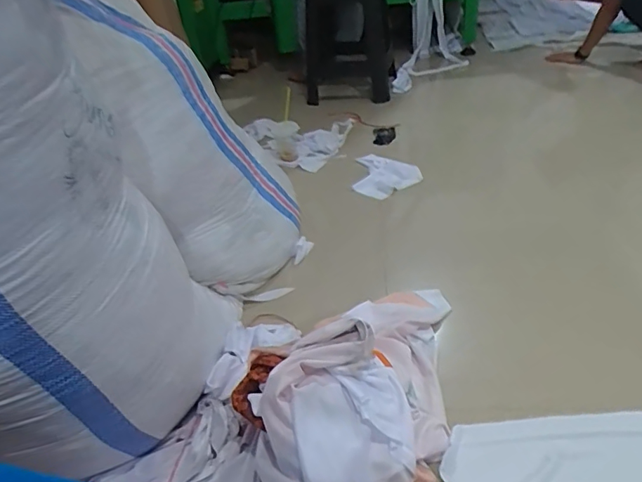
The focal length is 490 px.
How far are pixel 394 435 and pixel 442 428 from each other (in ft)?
0.29

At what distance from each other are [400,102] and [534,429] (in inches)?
67.84

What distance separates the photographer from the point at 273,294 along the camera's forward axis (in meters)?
1.10

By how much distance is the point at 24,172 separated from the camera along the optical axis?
49.0 centimetres

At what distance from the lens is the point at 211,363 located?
84.0 cm

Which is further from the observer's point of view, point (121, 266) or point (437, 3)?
point (437, 3)

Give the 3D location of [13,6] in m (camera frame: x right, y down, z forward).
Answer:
(-0.273, -0.208, 0.435)

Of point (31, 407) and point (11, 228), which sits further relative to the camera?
point (31, 407)

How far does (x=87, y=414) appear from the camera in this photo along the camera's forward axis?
626 millimetres

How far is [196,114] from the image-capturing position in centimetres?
94.1

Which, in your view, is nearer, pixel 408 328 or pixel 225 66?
pixel 408 328

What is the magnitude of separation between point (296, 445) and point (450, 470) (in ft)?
0.81

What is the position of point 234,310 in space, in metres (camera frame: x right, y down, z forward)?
(-0.180, 0.145, 1.026)

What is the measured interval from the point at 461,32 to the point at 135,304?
2.37m

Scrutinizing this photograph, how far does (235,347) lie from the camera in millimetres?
918

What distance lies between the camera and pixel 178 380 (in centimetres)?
74.9

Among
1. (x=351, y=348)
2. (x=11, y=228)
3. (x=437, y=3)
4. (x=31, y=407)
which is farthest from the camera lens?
(x=437, y=3)

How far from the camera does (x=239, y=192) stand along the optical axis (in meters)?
1.05

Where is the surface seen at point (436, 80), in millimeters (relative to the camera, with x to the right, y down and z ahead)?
(538, -747, 2277)

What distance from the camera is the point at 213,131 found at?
997 mm

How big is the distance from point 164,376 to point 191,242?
0.36 meters

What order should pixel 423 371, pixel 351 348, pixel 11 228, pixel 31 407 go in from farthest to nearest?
pixel 423 371 → pixel 351 348 → pixel 31 407 → pixel 11 228

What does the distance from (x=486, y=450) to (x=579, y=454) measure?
132 mm
